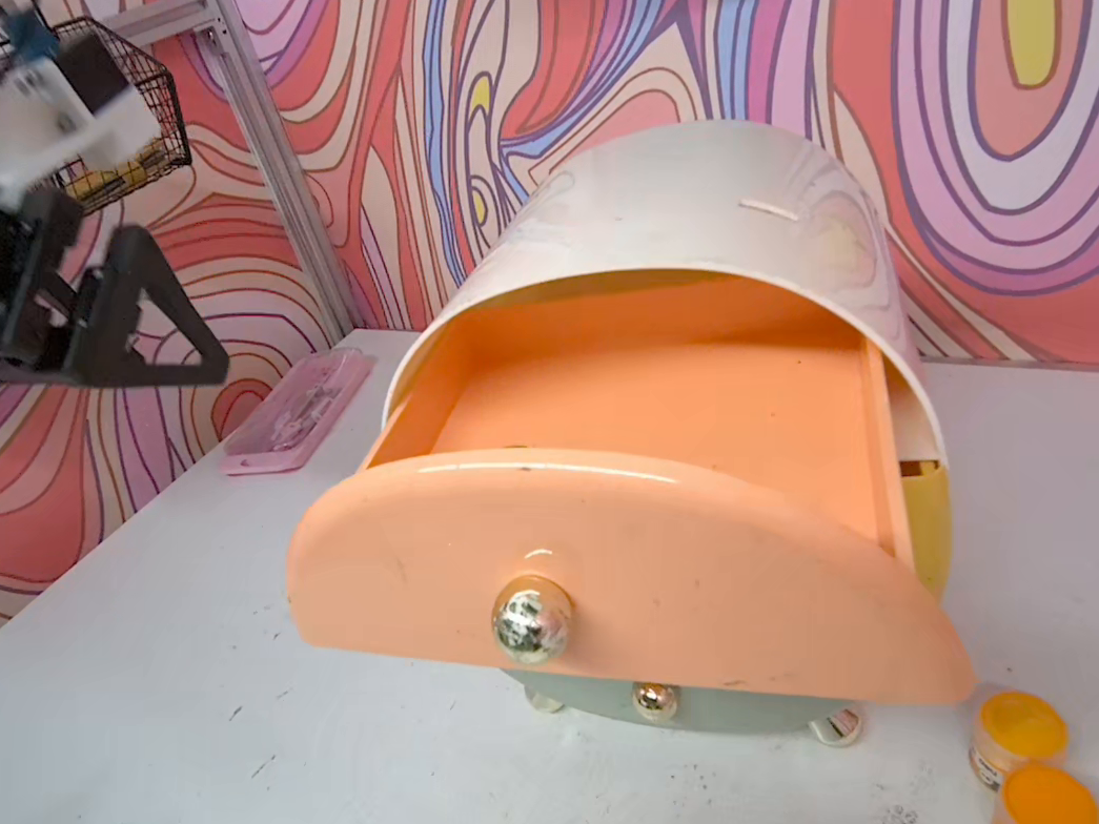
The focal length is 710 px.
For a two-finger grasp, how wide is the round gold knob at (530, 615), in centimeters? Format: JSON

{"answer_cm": 2.1}

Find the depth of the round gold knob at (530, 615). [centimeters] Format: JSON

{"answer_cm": 19.4}

